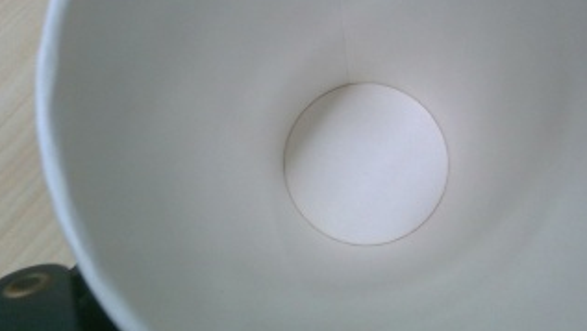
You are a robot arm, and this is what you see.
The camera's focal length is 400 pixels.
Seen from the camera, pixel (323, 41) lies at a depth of 0.126 m.
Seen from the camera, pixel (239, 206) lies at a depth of 0.107 m.
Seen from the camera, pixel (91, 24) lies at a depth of 0.072 m.
